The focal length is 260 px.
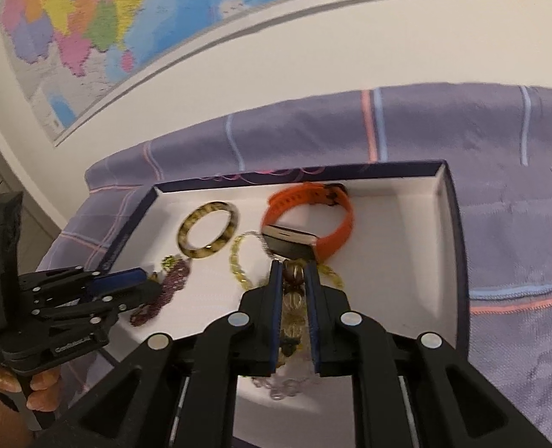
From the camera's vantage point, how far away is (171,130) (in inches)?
14.09

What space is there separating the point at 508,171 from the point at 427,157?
0.089 metres

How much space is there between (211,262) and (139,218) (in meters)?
0.126

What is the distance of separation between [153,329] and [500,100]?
372 millimetres

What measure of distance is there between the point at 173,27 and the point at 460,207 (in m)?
0.341

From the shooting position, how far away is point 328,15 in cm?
18.0

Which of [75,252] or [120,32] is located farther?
[75,252]

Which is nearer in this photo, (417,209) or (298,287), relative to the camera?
(298,287)

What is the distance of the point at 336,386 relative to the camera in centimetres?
11.8

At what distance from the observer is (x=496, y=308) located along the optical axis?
102 mm

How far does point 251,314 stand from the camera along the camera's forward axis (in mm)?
88

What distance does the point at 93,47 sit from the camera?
0.260 metres

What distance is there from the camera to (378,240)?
0.165m

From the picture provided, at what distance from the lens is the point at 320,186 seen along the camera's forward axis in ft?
0.639

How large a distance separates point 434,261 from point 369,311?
2.04 inches

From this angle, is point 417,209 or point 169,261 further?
point 169,261

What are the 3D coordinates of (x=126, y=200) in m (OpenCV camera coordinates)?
(-0.226, -0.031, 0.347)

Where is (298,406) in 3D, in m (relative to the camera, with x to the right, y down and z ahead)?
(0.011, 0.100, 0.117)

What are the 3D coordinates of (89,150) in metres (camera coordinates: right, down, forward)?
(-0.451, -0.163, 0.488)

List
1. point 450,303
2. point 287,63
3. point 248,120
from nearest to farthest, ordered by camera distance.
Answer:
point 450,303 < point 287,63 < point 248,120

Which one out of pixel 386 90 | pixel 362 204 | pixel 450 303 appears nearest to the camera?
pixel 450 303

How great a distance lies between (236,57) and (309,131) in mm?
118

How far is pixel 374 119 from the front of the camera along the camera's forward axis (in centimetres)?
22.5
